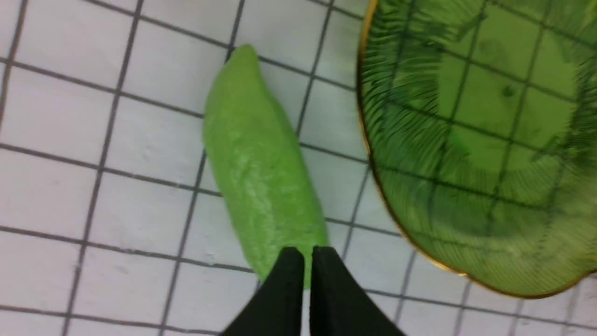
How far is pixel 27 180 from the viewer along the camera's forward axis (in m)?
0.209

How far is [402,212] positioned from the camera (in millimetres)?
240

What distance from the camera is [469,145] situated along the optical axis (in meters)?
0.278

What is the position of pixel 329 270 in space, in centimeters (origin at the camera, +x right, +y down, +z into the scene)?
(0.7, 2.3, 9.7)

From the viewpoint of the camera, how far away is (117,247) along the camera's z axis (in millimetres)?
225

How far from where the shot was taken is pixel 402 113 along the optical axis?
26.0 cm

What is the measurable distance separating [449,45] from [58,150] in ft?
0.760

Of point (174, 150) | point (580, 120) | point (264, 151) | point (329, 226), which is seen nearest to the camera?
point (264, 151)

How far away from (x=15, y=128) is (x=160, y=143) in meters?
0.067

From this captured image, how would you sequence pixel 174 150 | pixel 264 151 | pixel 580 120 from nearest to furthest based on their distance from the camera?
pixel 264 151 → pixel 174 150 → pixel 580 120

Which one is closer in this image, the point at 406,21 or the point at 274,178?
the point at 274,178

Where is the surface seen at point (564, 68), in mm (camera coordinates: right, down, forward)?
(182, -73, 293)

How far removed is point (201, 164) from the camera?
0.232 meters

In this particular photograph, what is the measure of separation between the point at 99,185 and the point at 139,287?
6.0 centimetres

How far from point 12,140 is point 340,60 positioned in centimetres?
17.6

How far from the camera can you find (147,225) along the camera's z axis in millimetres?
228

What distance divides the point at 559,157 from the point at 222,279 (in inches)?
9.72

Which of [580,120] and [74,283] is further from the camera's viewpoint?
[580,120]

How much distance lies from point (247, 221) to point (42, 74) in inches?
4.82

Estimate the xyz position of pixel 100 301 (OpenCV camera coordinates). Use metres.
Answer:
(-0.107, 0.068, 0.226)

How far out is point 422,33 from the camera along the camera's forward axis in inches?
10.18

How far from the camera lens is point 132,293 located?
230mm

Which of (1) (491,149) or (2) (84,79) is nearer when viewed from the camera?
(2) (84,79)
